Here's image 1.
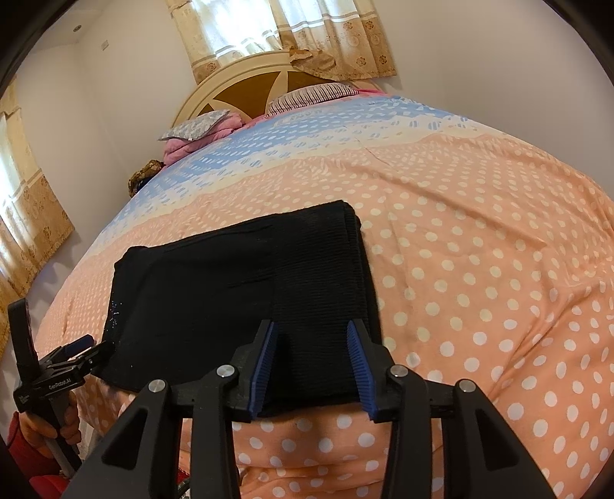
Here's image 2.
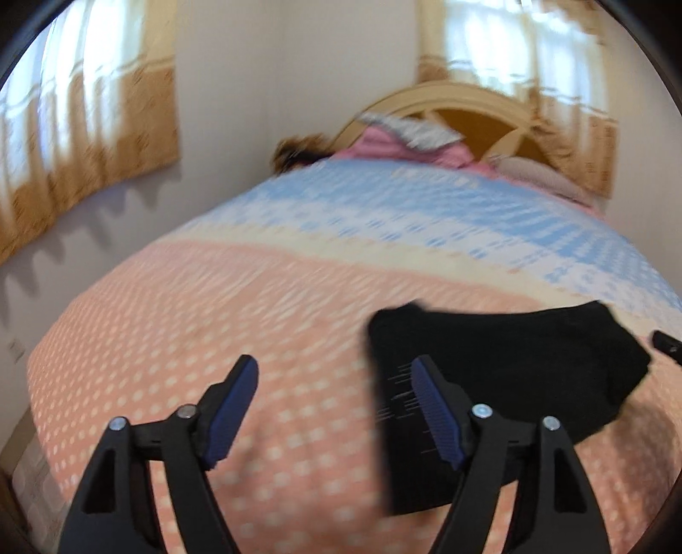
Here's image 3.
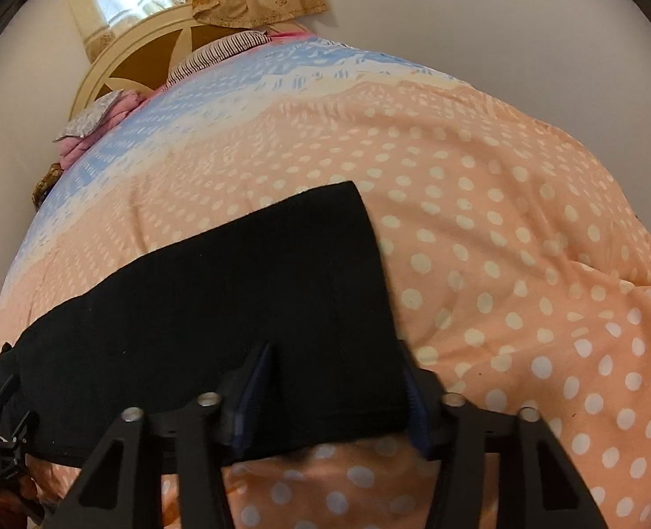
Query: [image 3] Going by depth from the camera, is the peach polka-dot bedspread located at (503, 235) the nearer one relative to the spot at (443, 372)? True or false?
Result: False
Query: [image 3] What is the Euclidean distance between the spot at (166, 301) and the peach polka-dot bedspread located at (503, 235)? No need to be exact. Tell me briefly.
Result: Approximately 19 cm.
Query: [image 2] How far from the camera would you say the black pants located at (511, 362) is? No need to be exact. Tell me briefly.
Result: I'd estimate 17 cm.
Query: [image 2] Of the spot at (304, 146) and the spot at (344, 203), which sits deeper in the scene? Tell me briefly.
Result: The spot at (304, 146) is the farther one.
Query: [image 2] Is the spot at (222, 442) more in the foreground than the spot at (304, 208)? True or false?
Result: True
